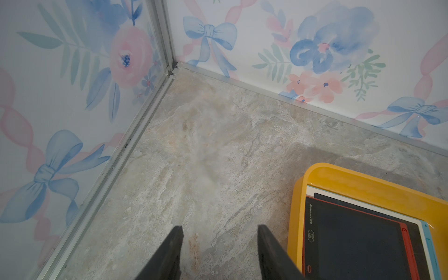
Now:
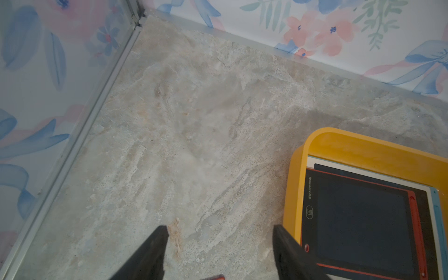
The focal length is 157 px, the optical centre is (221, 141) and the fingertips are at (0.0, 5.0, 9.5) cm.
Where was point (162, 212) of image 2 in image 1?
[184, 227]
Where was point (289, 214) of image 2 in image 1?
[292, 235]
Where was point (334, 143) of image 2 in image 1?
[330, 176]
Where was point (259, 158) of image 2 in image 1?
[266, 185]
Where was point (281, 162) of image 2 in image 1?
[285, 189]
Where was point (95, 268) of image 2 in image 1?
[126, 272]
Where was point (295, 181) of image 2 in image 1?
[297, 207]
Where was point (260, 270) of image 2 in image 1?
out of view
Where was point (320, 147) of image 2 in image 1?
[318, 179]
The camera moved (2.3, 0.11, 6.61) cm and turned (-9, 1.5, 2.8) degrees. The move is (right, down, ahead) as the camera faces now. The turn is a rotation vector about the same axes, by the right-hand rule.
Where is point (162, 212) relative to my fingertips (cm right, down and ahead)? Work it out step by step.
In image 1: (184, 227)
Lens distortion: small
With the camera's turn undone = (184, 227) rotated by (9, -1.5, -2.8) degrees = (186, 199)
Disparity in x = 186 − 162 = 24 px
Pixels from centre = 186 − 221 = -35 px
Depth = (focal length × move right − pixels from centre × move ahead) / disparity = (157 × 2.3 − (-35) × 6.61) / 24 = (361.1 − (-231.35)) / 24 = 592.45 / 24 = 24.7 cm
Right of the camera ≈ -9.2 cm
Down from the camera ≈ 10.4 cm
Offset = (right, down, depth) − fingertips = (-9.2, 10.4, 24.7) − (0.0, 5.0, 9.5) = (-9.2, 5.4, 15.2) cm
If I closed now, would that point be between the fingertips? no
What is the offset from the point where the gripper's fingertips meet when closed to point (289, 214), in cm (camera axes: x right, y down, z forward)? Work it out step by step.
In image 1: (292, 235)
Lens distortion: small, but non-square pixels can throw off triangulation
Depth ≈ 23.9 cm
Right of the camera ≈ 10.4 cm
Down from the camera ≈ 10.4 cm
Offset = (right, down, depth) − fingertips = (10.4, 10.4, 23.9) − (0.0, 5.0, 9.5) = (10.4, 5.4, 14.4) cm
If I closed now, would that point be between the fingertips? no
